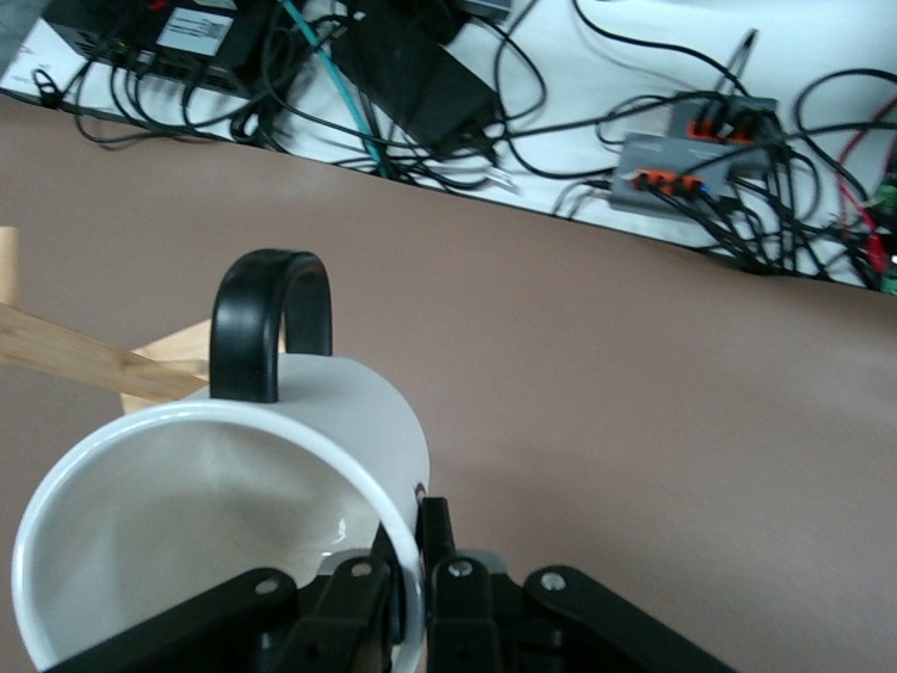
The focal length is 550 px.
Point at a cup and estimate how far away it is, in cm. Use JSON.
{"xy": [210, 520], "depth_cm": 17.8}
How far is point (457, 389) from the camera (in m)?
0.476
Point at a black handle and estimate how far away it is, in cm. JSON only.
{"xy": [271, 323], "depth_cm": 12.2}
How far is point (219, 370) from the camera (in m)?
0.121
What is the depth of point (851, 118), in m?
0.517
